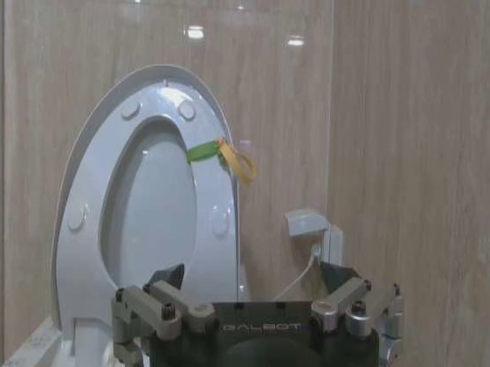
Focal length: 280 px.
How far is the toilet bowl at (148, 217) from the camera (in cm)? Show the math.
True size ≈ 38.5 cm
Endpoints: (56, 219), (237, 216)
Size in the image = √((237 − 56)² + (219 − 216)²) = 181 px
Depth = focal length × true size / size in the image = 280 × 38.5 / 181 = 59.6 cm
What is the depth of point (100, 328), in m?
0.610
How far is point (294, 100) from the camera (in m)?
0.961
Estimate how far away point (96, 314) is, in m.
0.595
